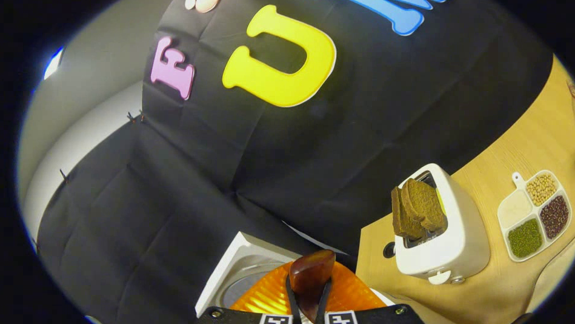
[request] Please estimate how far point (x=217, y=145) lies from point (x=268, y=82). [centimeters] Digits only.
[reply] 32.1
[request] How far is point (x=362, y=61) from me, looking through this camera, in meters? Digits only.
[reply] 0.415
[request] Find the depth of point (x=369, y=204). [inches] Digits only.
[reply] 25.9
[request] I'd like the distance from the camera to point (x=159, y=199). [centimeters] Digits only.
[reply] 80.9
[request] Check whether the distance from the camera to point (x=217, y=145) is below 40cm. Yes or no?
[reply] no
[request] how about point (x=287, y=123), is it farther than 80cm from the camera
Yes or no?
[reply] no
